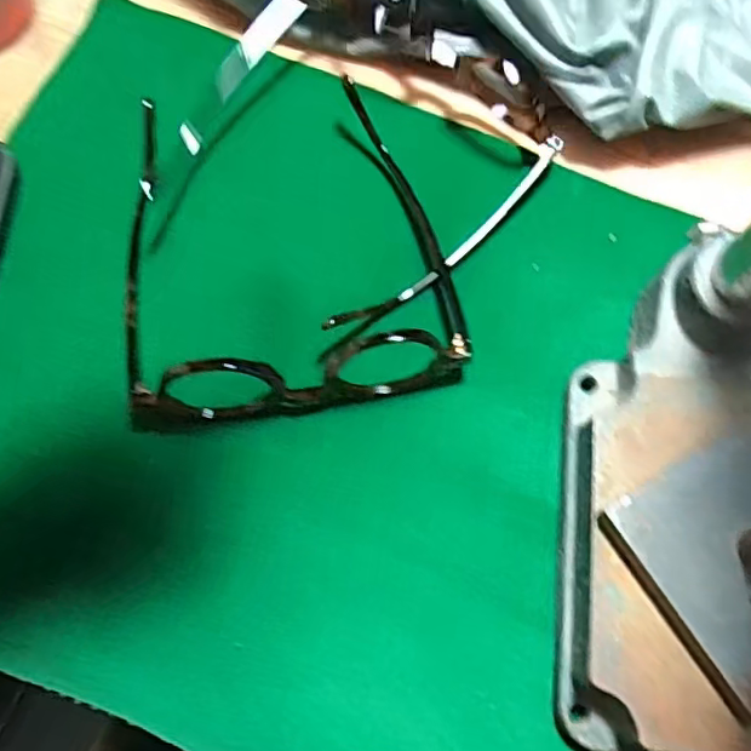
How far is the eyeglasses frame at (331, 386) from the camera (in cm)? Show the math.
Edge pixels: (342, 76), (342, 407)
True size: about 14.2 cm
Size in the image = 407 - 76 = 331 px
Focal length: about 690 px
Distance = focal length * true size / size in the image = 690 * 14.2 / 331 = 29.6 cm
